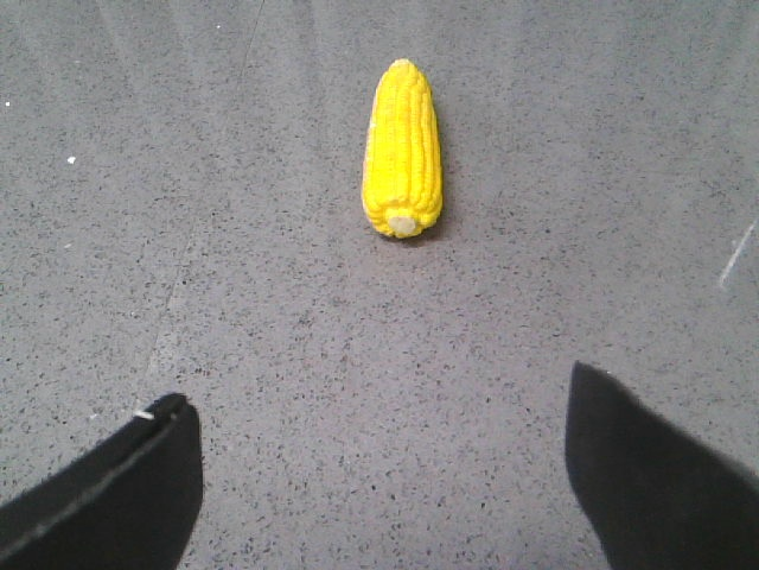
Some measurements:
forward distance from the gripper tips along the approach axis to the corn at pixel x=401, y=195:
245 mm
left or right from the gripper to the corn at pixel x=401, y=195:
Right
